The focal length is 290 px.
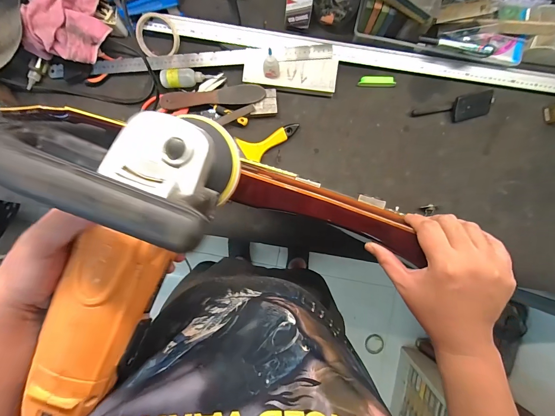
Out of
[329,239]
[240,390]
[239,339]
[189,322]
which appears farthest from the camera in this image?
[329,239]

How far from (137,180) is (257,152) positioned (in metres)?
0.403

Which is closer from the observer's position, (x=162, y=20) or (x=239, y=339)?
(x=239, y=339)

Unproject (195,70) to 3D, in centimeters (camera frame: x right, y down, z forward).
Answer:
(-17.9, -30.2, 62.8)

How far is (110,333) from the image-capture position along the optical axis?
241 mm

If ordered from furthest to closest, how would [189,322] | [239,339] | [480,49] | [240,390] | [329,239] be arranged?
[329,239] > [480,49] > [189,322] > [239,339] > [240,390]

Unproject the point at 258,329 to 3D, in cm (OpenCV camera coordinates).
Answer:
(-2.0, 12.8, 30.2)

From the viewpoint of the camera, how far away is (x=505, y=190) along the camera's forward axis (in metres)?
0.645

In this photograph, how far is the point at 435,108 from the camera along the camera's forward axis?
2.049 ft

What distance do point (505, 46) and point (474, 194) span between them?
30.3 centimetres

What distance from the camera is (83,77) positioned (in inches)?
24.82

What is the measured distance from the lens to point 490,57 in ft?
1.927

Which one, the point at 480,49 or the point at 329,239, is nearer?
the point at 480,49

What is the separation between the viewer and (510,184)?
0.642 meters

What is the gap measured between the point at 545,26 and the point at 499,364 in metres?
0.614

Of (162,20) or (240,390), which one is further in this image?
(162,20)

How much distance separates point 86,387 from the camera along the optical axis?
0.238m

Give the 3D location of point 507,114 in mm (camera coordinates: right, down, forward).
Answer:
(505, -207, 630)

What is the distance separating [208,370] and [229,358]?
0.021 metres

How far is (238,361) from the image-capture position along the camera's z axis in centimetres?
26.4

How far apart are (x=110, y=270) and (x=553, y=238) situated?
86.4cm

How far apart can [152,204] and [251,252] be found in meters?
1.253

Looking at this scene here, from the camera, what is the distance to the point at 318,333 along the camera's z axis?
32.2 cm
